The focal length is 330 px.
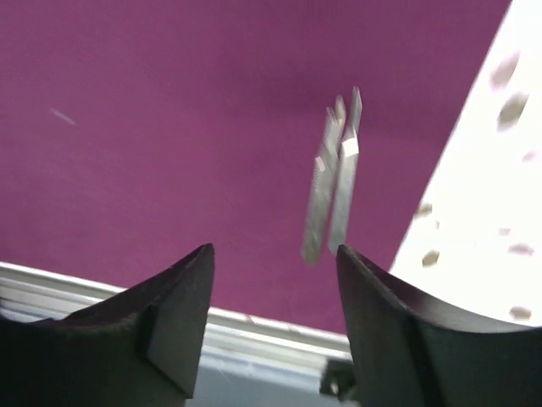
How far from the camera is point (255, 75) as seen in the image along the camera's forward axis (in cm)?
19.3

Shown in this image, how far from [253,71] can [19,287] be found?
388 mm

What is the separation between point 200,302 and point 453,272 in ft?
0.721

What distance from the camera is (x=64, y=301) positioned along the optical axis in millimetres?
385

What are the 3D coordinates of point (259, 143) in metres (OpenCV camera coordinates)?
(-0.012, -0.043, 0.220)

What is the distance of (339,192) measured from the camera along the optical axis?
23.2 centimetres

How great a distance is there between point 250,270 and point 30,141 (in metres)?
0.199

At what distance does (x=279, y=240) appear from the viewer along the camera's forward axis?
0.879 feet

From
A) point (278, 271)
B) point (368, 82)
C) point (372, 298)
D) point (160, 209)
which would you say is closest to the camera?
point (372, 298)

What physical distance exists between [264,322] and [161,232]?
14.0cm

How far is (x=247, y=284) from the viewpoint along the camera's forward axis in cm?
30.8

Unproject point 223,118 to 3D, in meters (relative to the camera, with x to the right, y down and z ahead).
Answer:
(-0.034, -0.058, 0.213)

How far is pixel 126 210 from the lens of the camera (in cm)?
27.7

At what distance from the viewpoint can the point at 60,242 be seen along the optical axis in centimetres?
31.8

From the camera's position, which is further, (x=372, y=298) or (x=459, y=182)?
(x=459, y=182)

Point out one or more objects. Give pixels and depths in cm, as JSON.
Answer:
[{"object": "tweezers", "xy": [323, 182], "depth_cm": 22.9}]

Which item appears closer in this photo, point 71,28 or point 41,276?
point 71,28

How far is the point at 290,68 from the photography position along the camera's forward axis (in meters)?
0.188
